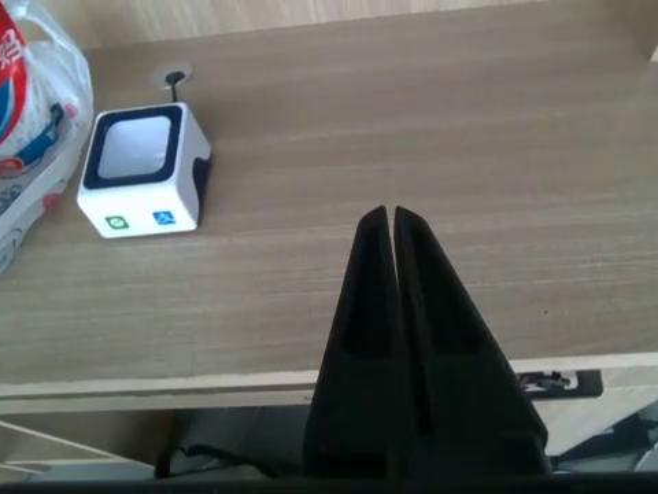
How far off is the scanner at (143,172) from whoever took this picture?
416 millimeters
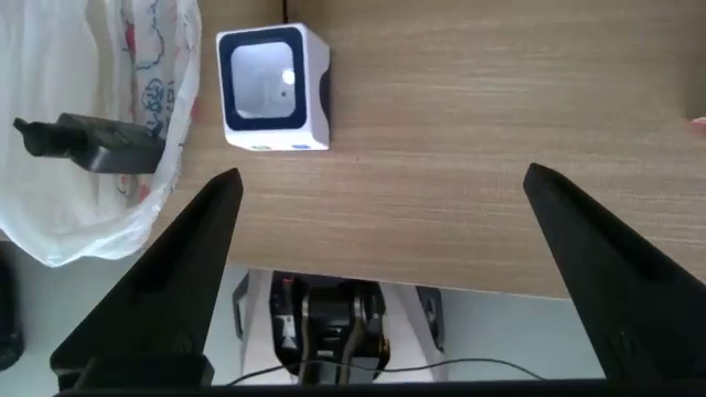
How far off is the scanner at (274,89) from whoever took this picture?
343 millimeters
